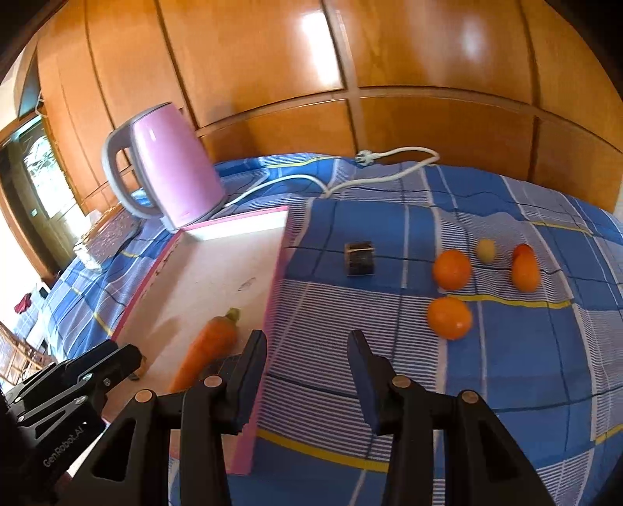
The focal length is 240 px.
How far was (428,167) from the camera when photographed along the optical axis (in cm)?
37.1

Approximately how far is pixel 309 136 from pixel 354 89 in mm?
138

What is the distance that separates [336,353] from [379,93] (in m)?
0.43

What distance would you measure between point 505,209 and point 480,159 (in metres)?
0.16

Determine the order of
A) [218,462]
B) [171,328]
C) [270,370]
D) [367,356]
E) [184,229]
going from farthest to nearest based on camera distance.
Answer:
[184,229] → [171,328] → [270,370] → [367,356] → [218,462]

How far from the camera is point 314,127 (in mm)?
421

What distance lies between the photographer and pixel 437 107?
0.31m

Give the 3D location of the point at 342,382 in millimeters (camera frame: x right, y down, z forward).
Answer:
(27, 82, 162)

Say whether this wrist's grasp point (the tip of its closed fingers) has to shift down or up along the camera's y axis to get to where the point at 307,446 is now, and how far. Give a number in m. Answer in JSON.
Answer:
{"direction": "down", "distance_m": 0.081}

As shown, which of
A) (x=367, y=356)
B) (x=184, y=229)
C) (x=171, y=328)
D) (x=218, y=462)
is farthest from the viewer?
(x=184, y=229)

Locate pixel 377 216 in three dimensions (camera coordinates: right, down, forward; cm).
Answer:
(9.0, -7.0, 28.9)

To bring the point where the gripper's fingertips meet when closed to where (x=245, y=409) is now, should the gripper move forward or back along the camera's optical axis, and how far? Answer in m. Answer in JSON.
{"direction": "back", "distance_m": 0.057}

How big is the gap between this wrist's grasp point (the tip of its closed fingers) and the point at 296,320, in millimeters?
85

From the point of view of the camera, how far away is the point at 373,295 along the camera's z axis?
0.22 m

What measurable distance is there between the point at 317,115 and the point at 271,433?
0.50 meters

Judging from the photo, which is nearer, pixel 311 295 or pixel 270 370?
pixel 270 370

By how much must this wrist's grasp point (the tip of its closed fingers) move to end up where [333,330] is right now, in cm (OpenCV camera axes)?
(2.3, 1.4, 6.9)

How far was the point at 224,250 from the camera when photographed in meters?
0.32

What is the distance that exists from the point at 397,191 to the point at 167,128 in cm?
39.3

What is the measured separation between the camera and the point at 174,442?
0.443 feet

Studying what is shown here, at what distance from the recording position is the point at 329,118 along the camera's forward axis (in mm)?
398

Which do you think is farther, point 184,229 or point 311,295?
point 184,229

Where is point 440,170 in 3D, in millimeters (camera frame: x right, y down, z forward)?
(246, -184, 358)

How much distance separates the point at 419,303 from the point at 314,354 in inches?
4.11

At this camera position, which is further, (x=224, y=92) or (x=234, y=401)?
(x=224, y=92)

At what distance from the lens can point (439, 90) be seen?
0.934ft

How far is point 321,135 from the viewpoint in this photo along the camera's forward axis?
431 millimetres
